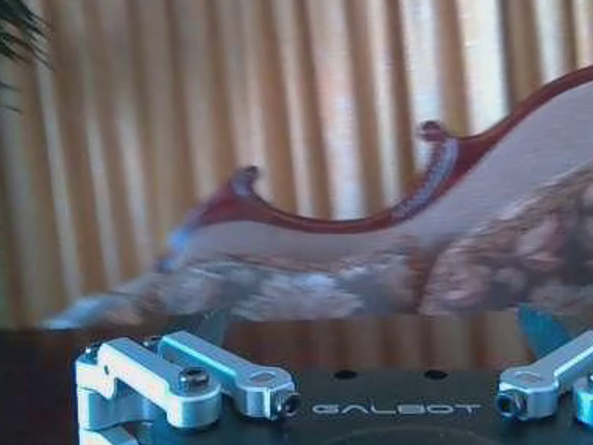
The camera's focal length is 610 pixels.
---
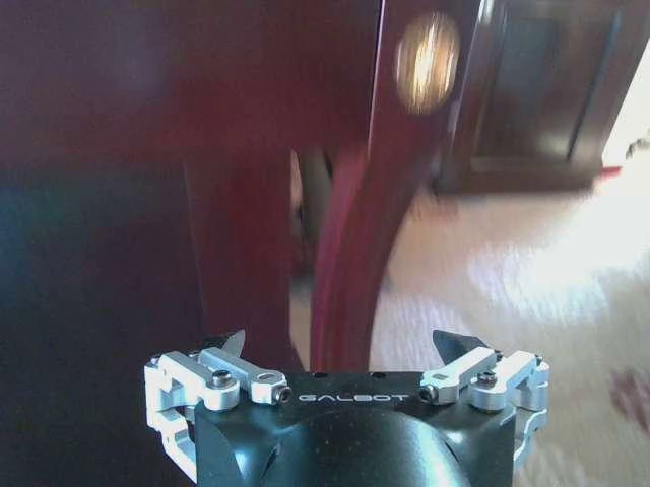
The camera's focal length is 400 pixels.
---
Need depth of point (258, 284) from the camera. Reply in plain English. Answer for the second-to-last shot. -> Seen from the camera, point (258, 284) lies at a depth of 1.62 metres.
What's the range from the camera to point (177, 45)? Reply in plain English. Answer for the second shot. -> Seen from the camera, point (177, 45) lies at a depth of 0.20 metres.
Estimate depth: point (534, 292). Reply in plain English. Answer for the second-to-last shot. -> Point (534, 292) is at a depth of 1.36 metres.
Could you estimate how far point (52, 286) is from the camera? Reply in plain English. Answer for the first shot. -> The z-distance from the camera to point (52, 286) is 2.79 metres.
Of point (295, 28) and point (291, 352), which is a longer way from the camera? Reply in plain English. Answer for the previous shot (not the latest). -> Of point (295, 28) and point (291, 352), the camera is farther from point (295, 28).
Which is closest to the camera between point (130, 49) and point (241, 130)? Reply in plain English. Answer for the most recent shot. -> Out of point (130, 49) and point (241, 130), closest to the camera is point (130, 49).
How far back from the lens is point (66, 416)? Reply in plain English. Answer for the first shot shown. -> Along the camera's viewing axis, point (66, 416) is 0.47 metres out.
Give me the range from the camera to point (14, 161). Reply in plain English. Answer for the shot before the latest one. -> From the lens, point (14, 161) is about 2.73 metres away.
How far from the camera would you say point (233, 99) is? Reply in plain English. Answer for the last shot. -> The camera's distance to point (233, 99) comes out to 0.22 metres.
